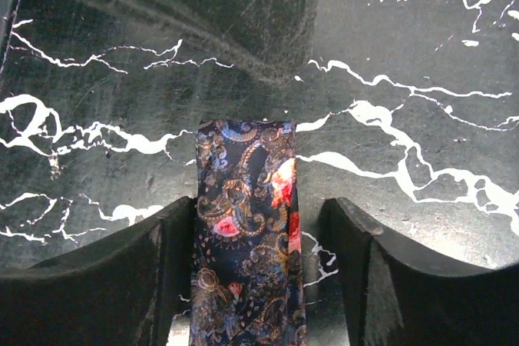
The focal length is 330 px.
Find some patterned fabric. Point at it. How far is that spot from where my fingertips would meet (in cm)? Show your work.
Where the fingertips would meet: at (260, 204), depth ≈ 14.9 cm
Patterned fabric: at (247, 280), depth ≈ 11.7 cm
Ahead = object depth - fingertip depth = 11.7 - 14.9 = -3.2 cm
Right of the fingertips ≈ -0.3 cm
Down from the fingertips ≈ 2.3 cm
Distance = sqrt(ahead^2 + right^2 + down^2) = sqrt((-3.2)^2 + (-0.3)^2 + 2.3^2) = 4.0 cm
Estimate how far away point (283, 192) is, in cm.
12.2
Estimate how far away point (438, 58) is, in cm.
16.4
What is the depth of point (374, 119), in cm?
16.0
